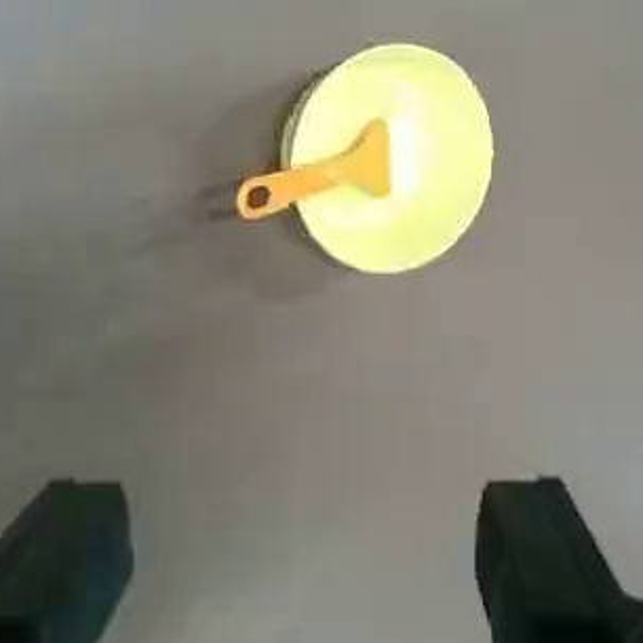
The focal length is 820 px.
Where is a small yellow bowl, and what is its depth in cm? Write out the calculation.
Position in the image: (405, 85)
Opposite edges: (343, 61), (440, 253)
Apparent size = √((440 − 343)² + (253 − 61)²) = 215 px
True size ≈ 11.6 cm
Depth = focal length × true size / apparent size = 820 × 11.6 / 215 = 44.2 cm
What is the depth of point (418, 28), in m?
0.462
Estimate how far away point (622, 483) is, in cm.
62.7
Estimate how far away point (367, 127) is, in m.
0.449
